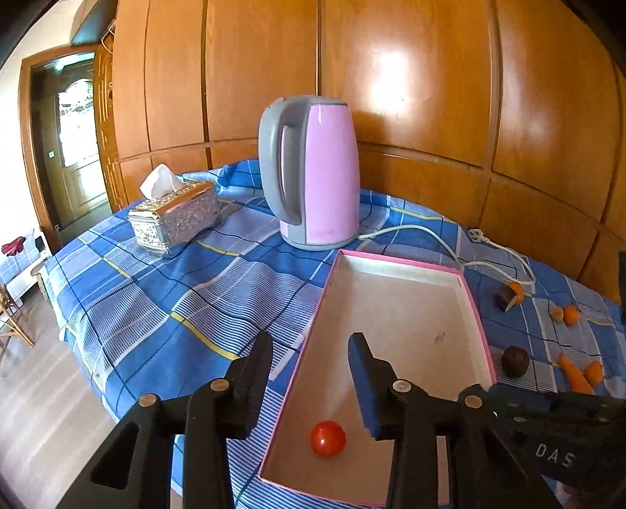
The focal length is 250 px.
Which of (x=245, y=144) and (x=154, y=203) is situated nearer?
(x=154, y=203)

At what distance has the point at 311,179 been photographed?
34.0cm

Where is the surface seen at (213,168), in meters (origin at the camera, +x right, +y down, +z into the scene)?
(-0.314, -0.281, 0.710)

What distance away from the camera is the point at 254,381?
0.260 feet

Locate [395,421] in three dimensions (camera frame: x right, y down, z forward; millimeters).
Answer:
(26, 51, 60)

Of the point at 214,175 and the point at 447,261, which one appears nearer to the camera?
the point at 447,261

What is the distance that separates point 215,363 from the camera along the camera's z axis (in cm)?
21.3

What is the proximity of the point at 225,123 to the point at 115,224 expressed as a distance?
441mm

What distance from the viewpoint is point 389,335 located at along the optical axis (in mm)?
249

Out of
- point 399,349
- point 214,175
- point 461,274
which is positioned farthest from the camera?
point 214,175

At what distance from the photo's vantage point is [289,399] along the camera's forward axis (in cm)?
16.6

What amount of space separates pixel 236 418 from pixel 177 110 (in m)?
0.911

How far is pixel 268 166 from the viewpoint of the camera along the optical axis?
0.946ft

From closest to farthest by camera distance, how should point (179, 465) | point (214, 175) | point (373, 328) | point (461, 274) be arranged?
point (179, 465), point (373, 328), point (461, 274), point (214, 175)

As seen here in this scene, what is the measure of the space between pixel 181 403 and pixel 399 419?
0.242 feet

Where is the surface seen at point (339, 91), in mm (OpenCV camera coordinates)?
(59, -362, 457)

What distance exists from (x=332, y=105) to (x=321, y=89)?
9.47 inches

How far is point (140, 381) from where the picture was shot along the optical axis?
0.605 feet

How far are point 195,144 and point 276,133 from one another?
579 millimetres

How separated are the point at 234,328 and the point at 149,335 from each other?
0.379 feet

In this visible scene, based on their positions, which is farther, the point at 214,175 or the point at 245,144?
the point at 214,175

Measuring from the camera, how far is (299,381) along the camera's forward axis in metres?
0.188

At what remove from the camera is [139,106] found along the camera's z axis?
0.691m
